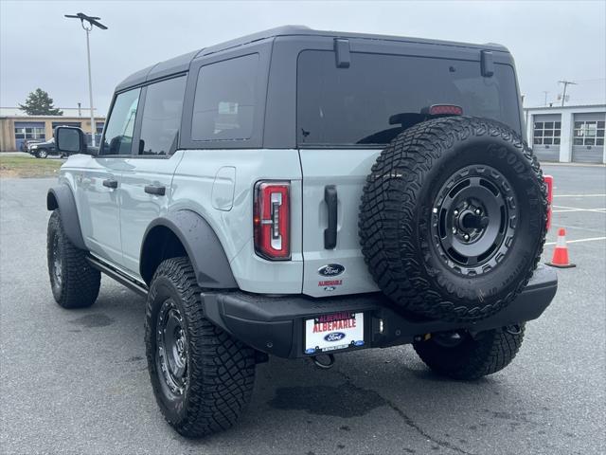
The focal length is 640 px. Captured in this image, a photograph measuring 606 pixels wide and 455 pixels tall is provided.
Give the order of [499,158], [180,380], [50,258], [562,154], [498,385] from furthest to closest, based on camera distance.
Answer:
[562,154], [50,258], [498,385], [180,380], [499,158]

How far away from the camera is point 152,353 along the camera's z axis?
3.62 meters

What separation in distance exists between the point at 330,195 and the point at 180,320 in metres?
1.05

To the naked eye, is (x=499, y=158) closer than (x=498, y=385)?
Yes

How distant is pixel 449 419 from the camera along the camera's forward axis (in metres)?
3.61

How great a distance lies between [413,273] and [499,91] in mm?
1580

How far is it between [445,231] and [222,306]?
3.54 ft

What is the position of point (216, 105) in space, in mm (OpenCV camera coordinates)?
(-470, -661, 3480)

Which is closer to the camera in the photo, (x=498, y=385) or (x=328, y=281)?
(x=328, y=281)

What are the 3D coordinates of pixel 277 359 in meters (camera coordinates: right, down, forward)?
(-0.18, 0.94, 4.56)

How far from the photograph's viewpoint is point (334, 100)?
3146 mm

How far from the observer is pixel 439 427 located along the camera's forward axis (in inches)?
138

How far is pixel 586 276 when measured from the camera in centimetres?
734

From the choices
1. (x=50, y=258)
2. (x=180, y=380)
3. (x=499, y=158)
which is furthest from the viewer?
(x=50, y=258)

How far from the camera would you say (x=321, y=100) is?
3109mm

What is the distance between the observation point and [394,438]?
11.0 feet

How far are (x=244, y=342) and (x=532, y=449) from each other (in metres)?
1.57

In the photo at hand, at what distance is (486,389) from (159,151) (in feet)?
8.39

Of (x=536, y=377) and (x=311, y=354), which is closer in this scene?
(x=311, y=354)

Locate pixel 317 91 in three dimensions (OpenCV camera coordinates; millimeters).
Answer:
(71, -657, 3102)

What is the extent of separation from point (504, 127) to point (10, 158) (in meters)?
46.0

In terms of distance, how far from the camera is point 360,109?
322 centimetres

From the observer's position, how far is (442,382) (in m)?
4.18
